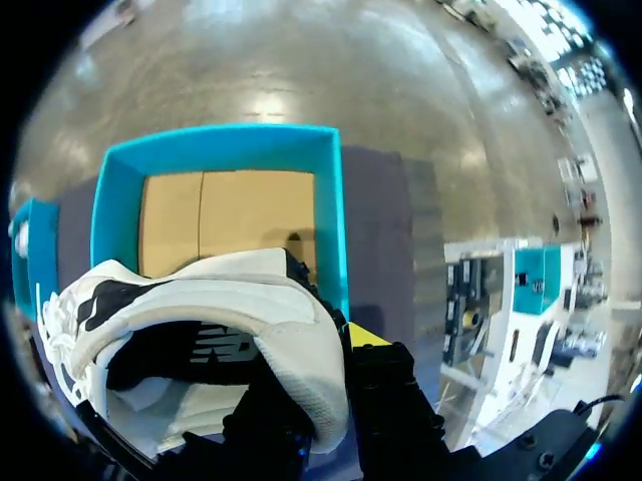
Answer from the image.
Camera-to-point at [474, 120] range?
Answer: 1.78 metres.
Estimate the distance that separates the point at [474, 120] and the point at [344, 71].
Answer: 1.66 metres.
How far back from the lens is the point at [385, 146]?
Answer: 1.35 metres.
